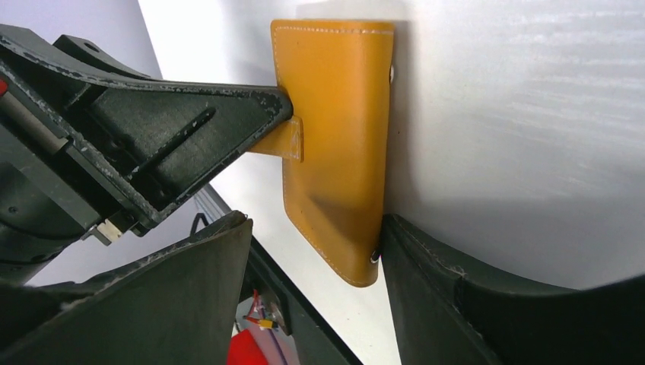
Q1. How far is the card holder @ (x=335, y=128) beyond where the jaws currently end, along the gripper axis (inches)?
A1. 0.7

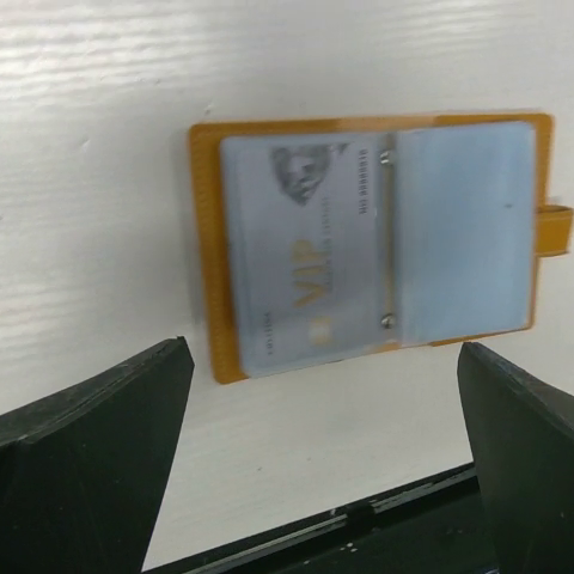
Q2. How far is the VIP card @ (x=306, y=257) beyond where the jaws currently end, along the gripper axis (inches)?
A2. 2.3

